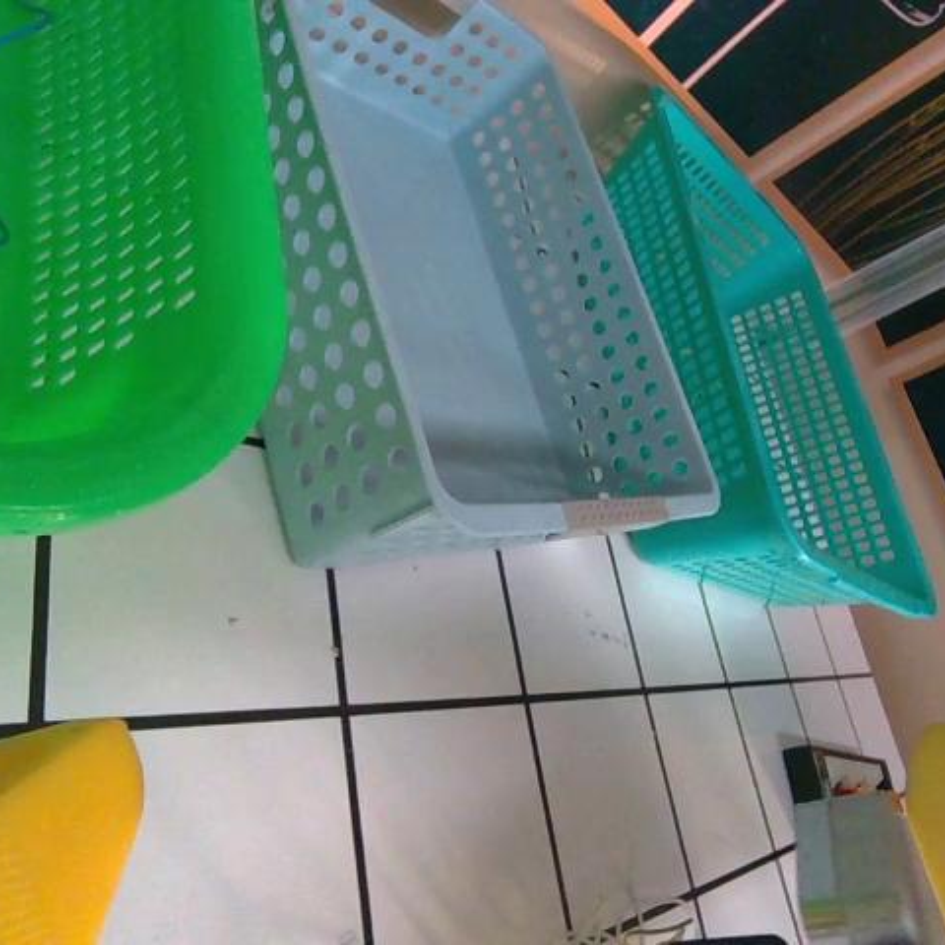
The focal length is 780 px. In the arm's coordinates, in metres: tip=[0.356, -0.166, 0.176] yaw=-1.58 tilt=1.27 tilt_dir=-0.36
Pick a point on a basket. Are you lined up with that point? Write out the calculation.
Basket: pixel (77, 365)
Going straight down, the gripper lands at: (1, 902)
Error right in the image: about -0.042 m (measured in the arm's xy plane; from this camera angle, the point appears right of the landing spot)
Error up in the image: about 0.120 m
Image right, in the arm's axes = (cos(yaw), sin(yaw)) = (cos(-1.58), sin(-1.58)) = (-0.009, -1.000)
Image up, in the arm's axes = (-sin(yaw), cos(yaw)) = (1.000, -0.009)
Move = error right * image right + error up * image up = -0.042 * (-0.009, -1.000) + 0.120 * (1.000, -0.009) = (0.120, 0.041) m
Goal = tip + move = (0.356, -0.166) + (0.120, 0.041) = (0.476, -0.125) m
Distance to move = sqrt(0.120^2 + 0.041^2) = 0.127 m
Lined up (within 0.02 m)? 0.127 >= 0.02, so no
